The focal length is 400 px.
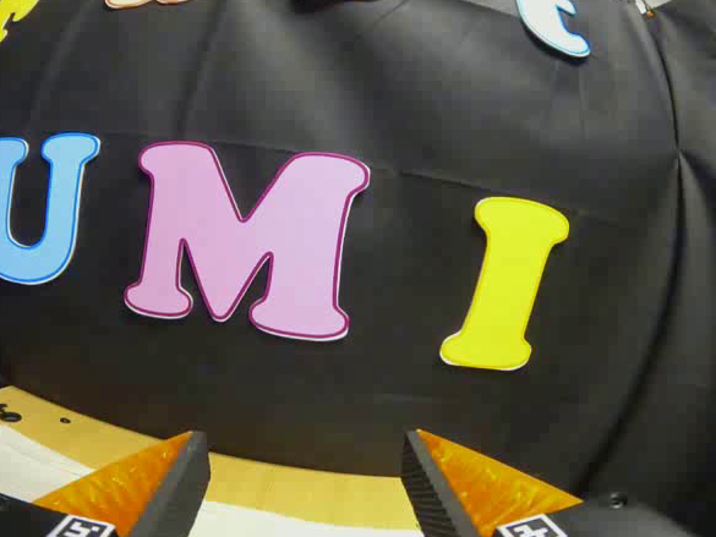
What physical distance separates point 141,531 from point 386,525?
1.860ft

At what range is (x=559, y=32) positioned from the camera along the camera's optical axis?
1.761 ft

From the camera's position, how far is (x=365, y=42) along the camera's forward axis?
53.6cm

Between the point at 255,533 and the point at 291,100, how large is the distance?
0.711m

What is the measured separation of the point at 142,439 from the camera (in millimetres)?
575

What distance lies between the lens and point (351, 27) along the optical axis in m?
0.534

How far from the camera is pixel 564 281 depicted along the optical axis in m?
0.580

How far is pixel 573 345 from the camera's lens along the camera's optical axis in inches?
23.67

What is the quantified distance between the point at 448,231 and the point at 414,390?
0.282m

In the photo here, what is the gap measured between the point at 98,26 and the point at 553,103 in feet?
2.784

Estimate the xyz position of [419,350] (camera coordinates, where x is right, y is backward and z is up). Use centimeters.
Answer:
(9.5, -57.7, -14.0)

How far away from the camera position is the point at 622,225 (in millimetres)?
573

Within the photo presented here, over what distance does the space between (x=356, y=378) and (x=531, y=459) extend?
0.438 meters

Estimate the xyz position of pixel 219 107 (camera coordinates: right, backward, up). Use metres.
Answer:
(-0.206, -0.530, 0.286)

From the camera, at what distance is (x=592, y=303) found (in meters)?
0.591

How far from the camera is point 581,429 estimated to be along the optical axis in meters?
0.637

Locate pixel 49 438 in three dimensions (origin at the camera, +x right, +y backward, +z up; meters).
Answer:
(-0.528, -0.467, -0.352)

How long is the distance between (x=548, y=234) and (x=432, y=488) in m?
0.558
